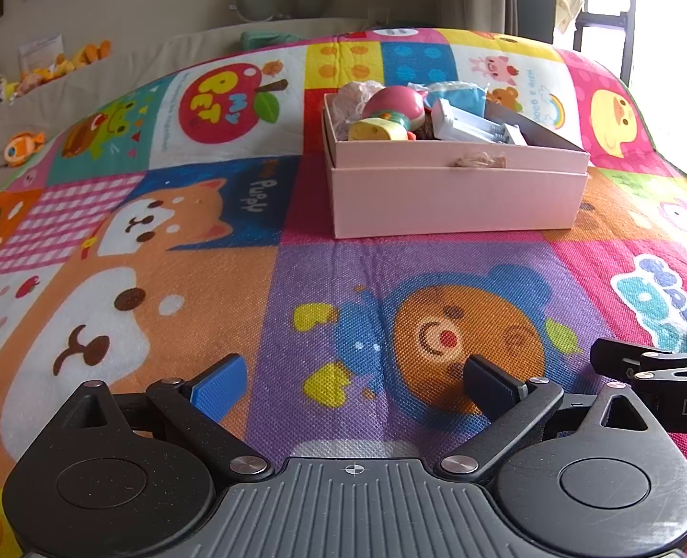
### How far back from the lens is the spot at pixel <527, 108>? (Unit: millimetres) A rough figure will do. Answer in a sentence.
The distance between the lens and the spot at pixel <527, 108> is 400 millimetres.

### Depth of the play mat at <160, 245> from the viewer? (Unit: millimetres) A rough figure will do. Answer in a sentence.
In camera coordinates, the play mat at <160, 245> has a depth of 242 millimetres.

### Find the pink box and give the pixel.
<458, 198>

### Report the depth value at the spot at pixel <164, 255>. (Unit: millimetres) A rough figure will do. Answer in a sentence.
The distance from the camera to the spot at pixel <164, 255> comes out to 232 millimetres.

